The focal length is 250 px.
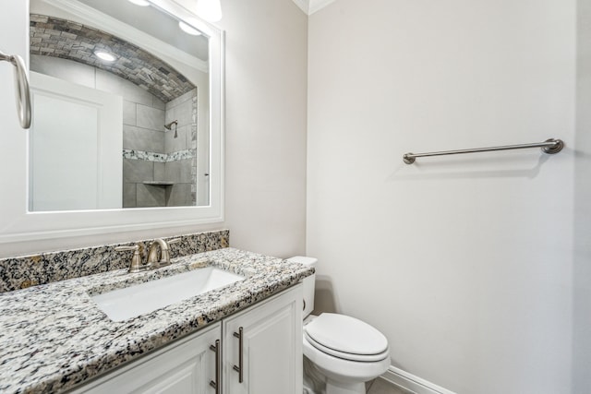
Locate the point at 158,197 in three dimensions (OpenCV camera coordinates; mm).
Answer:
(-591, 4, 1070)

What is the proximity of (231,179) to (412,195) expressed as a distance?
1.01 m

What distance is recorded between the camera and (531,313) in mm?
1093

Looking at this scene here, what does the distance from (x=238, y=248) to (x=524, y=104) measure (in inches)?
59.9

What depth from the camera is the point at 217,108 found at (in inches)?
49.4

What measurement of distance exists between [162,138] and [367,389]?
1.72 m

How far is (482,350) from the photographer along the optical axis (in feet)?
3.95

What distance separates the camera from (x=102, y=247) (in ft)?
2.88

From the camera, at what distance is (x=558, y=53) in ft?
3.40

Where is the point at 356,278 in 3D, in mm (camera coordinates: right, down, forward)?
(400, 529, 1618)

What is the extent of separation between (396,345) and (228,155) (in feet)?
4.78

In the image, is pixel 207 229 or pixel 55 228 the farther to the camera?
pixel 207 229

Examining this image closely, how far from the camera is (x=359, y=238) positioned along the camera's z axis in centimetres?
160

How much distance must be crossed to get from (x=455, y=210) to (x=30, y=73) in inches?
70.3

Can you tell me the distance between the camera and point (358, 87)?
160 cm

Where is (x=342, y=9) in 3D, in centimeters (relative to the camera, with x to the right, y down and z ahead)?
(31, -126, 167)

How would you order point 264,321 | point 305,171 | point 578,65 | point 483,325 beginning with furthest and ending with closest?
point 305,171
point 483,325
point 578,65
point 264,321

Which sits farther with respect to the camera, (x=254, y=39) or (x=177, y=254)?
(x=254, y=39)

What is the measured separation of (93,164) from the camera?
3.00ft

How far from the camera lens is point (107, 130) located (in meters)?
0.95

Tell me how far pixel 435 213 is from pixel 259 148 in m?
1.04

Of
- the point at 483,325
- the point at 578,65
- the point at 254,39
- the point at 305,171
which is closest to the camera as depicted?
the point at 578,65

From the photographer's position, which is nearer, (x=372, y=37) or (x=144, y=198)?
(x=144, y=198)
